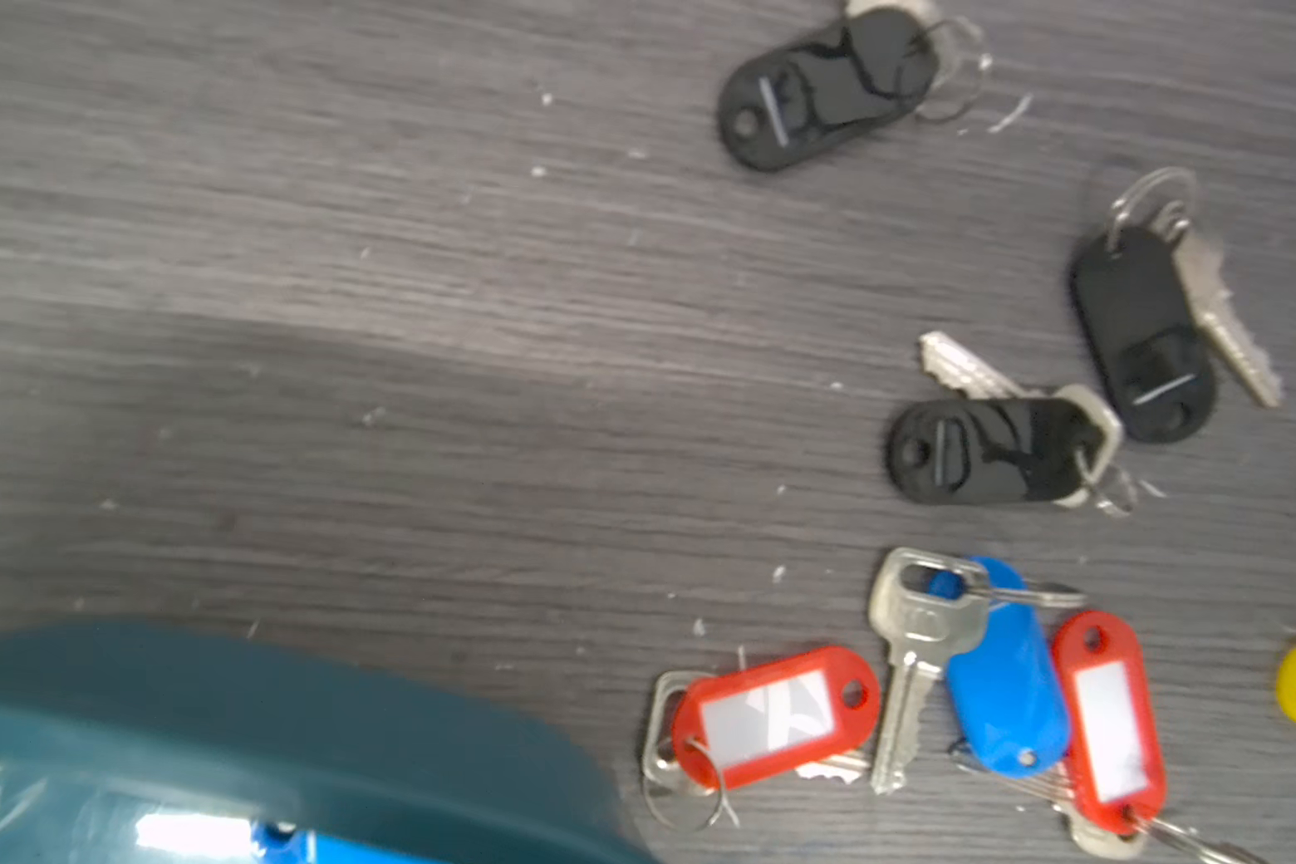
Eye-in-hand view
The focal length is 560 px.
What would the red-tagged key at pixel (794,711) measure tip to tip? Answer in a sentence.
It's 4.8 cm long.

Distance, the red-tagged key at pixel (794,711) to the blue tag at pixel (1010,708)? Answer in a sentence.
That's roughly 4.8 cm.

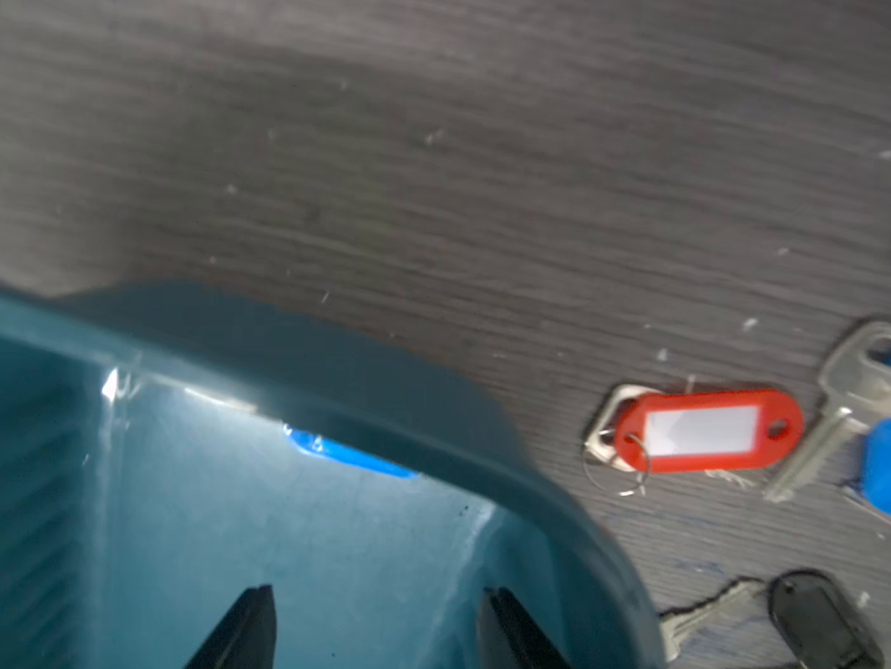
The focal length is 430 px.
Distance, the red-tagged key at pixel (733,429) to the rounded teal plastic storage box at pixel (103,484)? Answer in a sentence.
That's roughly 19.8 cm.

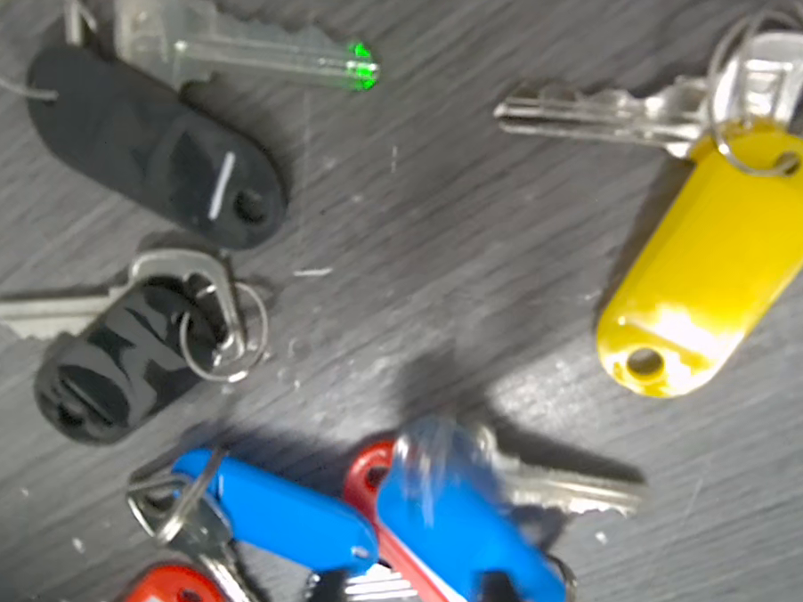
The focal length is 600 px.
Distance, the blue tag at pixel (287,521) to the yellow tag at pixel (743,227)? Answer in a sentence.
That's roughly 10.7 cm.

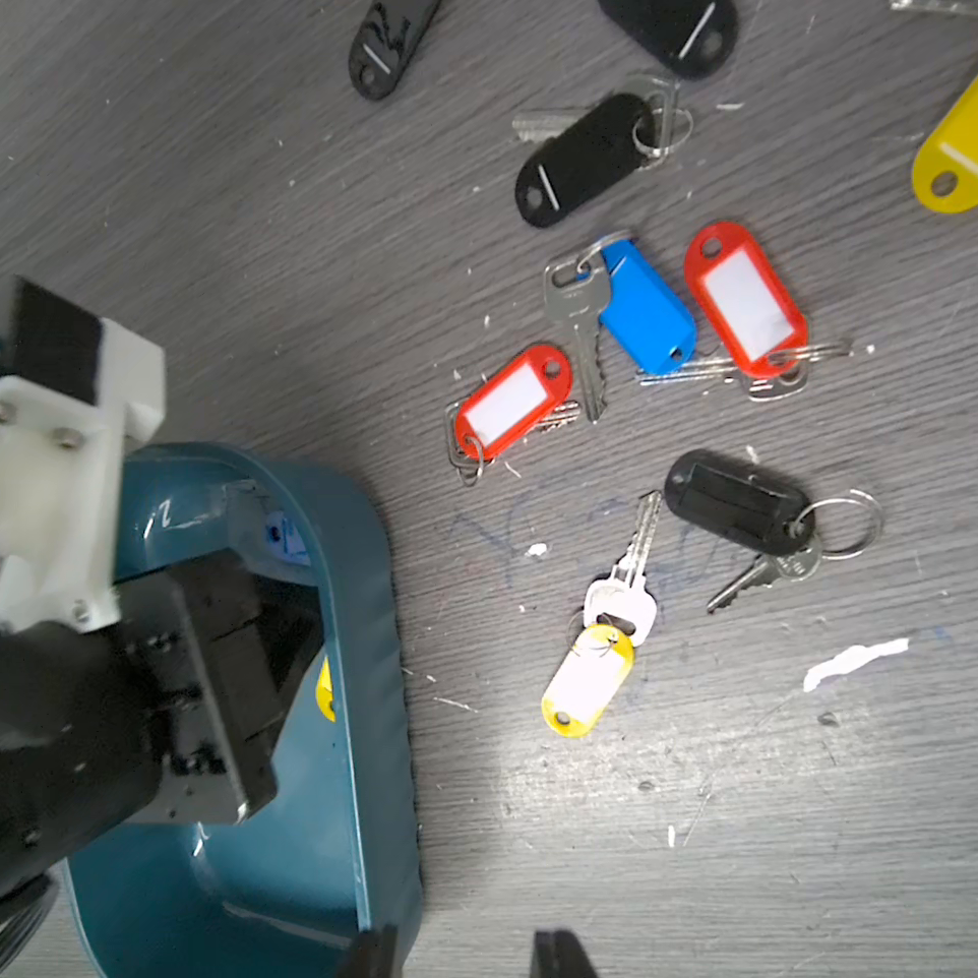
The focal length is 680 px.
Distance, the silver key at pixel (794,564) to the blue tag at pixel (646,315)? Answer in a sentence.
That's roughly 9.1 cm.

